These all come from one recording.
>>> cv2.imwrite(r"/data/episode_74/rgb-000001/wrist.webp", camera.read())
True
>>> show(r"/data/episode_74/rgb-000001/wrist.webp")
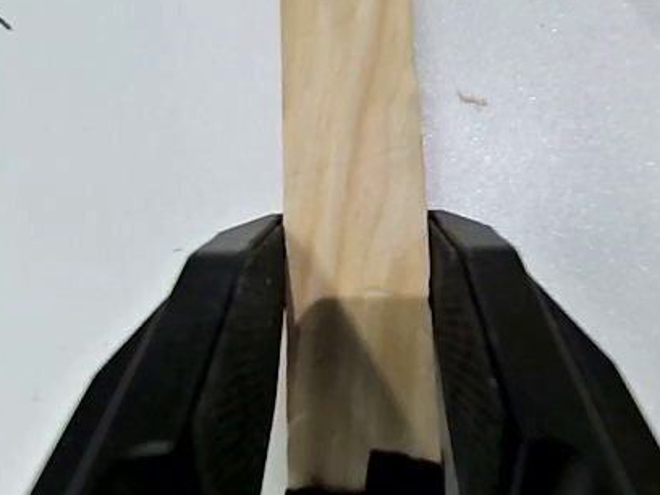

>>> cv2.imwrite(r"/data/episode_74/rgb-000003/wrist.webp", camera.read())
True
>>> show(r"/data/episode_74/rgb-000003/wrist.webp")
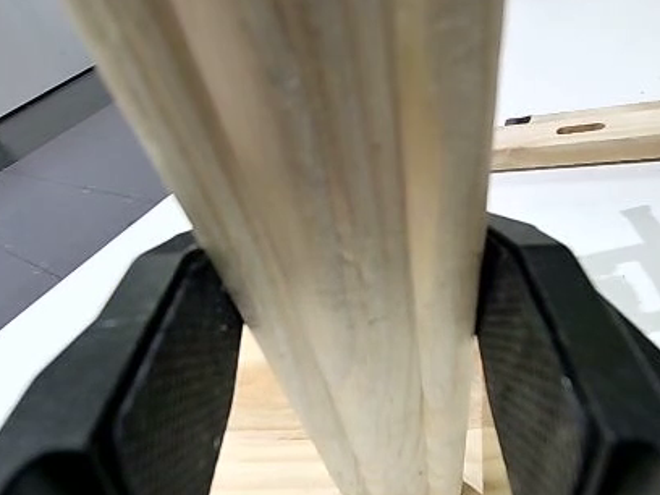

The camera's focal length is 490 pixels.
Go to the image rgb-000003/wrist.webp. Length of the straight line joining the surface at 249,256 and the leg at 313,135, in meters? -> 0.023 m
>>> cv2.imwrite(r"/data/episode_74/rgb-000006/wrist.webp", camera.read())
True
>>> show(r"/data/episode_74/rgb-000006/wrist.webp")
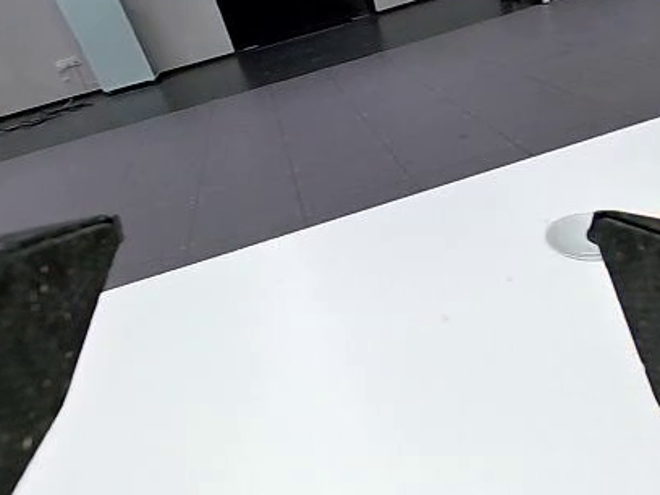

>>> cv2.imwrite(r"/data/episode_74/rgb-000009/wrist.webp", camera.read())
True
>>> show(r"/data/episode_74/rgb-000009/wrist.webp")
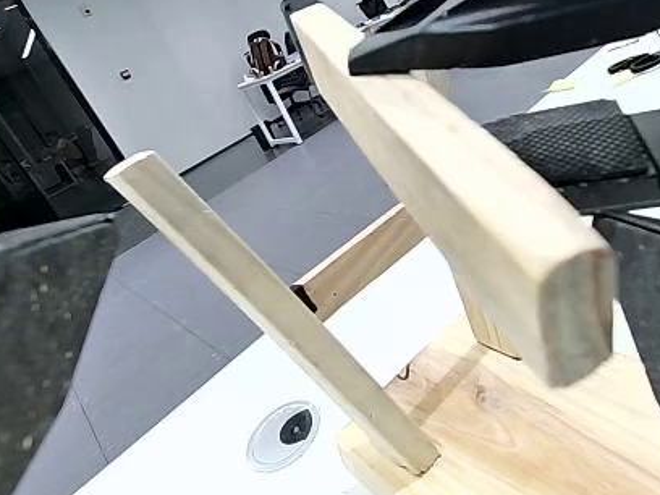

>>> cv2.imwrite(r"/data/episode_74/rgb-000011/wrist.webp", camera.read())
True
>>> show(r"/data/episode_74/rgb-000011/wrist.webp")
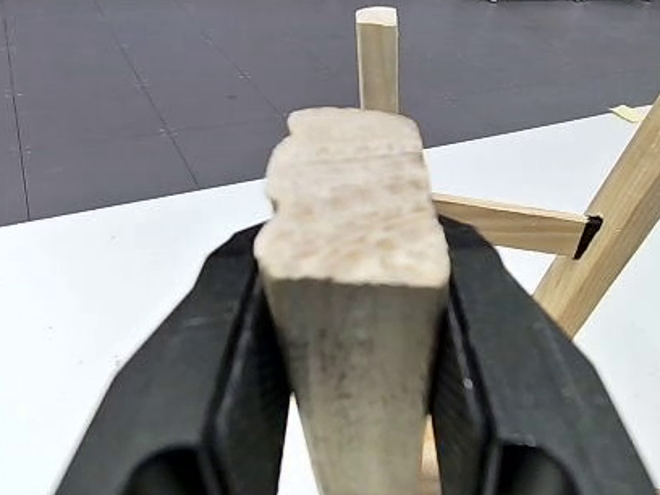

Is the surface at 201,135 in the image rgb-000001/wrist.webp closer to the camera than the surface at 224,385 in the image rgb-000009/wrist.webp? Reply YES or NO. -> YES
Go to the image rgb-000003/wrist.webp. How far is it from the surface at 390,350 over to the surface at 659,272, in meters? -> 0.208 m
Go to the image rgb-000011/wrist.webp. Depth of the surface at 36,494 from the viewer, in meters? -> 0.287 m
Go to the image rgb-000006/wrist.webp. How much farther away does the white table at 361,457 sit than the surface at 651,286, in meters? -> 0.198 m
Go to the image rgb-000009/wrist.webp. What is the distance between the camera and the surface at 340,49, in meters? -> 0.104 m
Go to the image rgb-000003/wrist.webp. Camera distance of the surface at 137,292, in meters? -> 0.071 m
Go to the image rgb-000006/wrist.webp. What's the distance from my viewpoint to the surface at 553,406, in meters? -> 0.260 m
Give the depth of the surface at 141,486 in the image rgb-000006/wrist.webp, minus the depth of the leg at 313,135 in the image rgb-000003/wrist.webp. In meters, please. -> 0.245 m
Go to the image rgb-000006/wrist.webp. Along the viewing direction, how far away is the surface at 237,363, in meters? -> 0.372 m
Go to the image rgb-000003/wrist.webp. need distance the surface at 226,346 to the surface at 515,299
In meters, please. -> 0.048 m
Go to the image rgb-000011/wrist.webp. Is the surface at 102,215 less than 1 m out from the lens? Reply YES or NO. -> YES
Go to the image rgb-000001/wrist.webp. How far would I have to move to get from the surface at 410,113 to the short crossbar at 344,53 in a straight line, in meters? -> 0.016 m
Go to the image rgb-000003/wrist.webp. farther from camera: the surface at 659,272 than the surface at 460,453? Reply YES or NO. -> YES
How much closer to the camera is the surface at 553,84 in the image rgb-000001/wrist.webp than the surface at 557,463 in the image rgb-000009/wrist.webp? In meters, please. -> 0.146 m
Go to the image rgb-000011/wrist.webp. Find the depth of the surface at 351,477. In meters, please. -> 0.094 m
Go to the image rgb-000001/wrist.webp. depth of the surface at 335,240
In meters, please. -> 0.086 m
